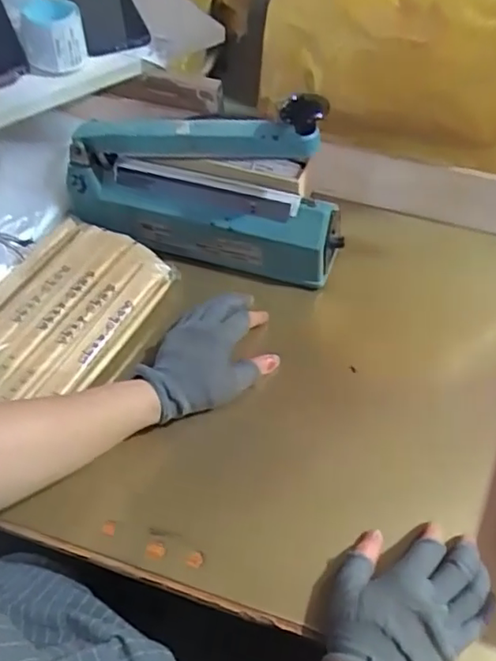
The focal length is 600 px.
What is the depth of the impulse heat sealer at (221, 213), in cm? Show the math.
Opposite edges: (71, 208), (338, 210)
Physical span ~ 28.0 cm
Span in pixels = sqrt((338 - 71)**2 + (210 - 208)**2) = 267 px
Distance = focal length * physical span / span in pixels = 600 * 28.0 / 267 = 62.9 cm
